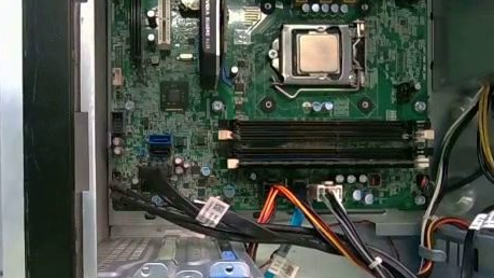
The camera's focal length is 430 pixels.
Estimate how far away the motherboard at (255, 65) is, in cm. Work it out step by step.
True size ≈ 24.5 cm
Endpoints: (110, 65), (427, 65)
Size in pixels = 427 − 110 = 317 px
Depth = focal length × true size ÷ size in pixels = 430 × 24.5 ÷ 317 = 33.2 cm
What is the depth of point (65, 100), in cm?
16.4
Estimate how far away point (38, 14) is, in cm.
16.3
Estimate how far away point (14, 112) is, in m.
0.338
